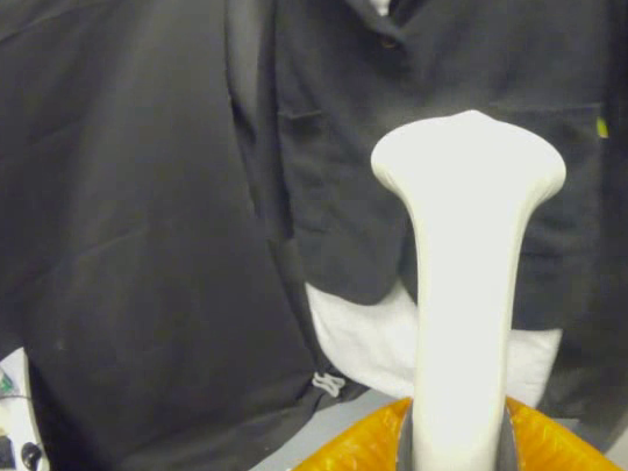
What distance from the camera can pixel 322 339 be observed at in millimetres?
496

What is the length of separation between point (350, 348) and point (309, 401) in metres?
1.141

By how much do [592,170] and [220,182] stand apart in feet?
3.075

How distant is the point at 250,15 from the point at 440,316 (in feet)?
3.595

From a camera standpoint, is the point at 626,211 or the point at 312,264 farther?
the point at 312,264

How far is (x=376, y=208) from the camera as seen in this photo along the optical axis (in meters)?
0.356

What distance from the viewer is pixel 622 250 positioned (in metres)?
0.251

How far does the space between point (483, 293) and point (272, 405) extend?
1.426 metres

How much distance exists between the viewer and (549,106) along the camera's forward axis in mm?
232

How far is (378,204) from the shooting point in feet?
1.160

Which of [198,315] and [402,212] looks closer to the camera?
[402,212]

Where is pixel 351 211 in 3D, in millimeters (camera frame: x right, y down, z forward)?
(38, -28, 377)

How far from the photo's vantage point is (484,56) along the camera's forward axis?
0.253 m

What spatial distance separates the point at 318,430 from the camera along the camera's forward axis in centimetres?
131.8

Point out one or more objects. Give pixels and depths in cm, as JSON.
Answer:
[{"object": "white garment steamer", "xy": [461, 316], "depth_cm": 11.6}, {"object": "black jacket", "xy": [463, 49], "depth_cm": 26.3}]

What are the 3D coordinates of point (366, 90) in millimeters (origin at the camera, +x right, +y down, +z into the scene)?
(40, -160, 336)

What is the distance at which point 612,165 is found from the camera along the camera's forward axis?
0.803 feet

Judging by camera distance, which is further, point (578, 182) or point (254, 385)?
point (254, 385)
